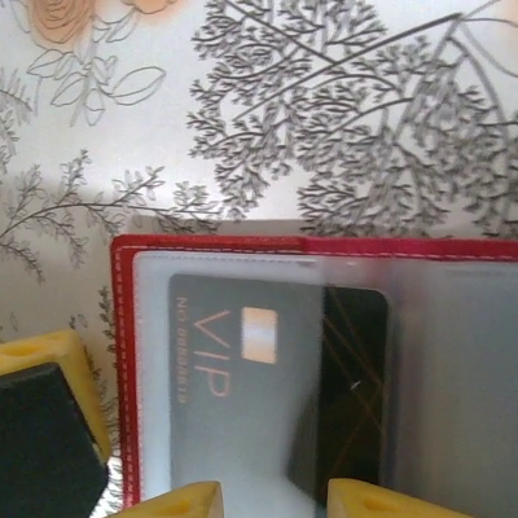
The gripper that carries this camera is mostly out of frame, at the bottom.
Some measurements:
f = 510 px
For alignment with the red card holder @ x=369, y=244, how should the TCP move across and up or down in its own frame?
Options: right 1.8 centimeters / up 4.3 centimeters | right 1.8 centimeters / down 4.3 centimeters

right 1.8 centimeters / up 4.3 centimeters

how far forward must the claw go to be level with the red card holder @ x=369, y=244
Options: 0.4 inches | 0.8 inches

0.8 inches

